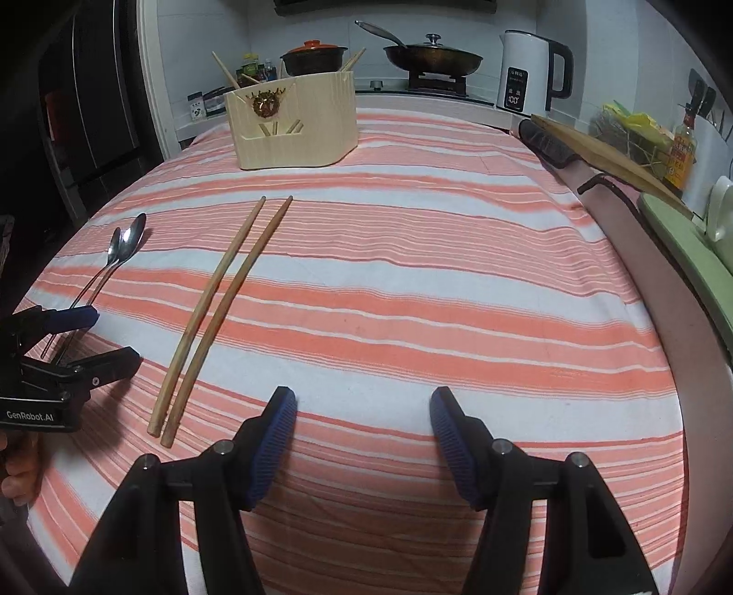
Q: Identify whichever of the spot at pixel (336, 139) and the spot at pixel (330, 456) lies farther from the camera.
(a) the spot at pixel (330, 456)
(b) the spot at pixel (336, 139)
A: b
Q: How distant is the spot at pixel (330, 456) from the spot at pixel (336, 139)?
(a) 35 cm
(b) 64 cm
(c) 19 cm
(d) 10 cm
A: a
Q: How far away from the viewer does the spot at pixel (144, 423) sit?
(a) 8 cm
(b) 16 cm
(c) 11 cm
A: c
Q: Camera distance of the spot at pixel (494, 236)?
(a) 32 cm
(b) 51 cm
(c) 82 cm
(d) 20 cm
A: d
Q: what is distance of the spot at pixel (390, 109) to the camera
(a) 54 cm
(b) 186 cm
(c) 100 cm
A: a
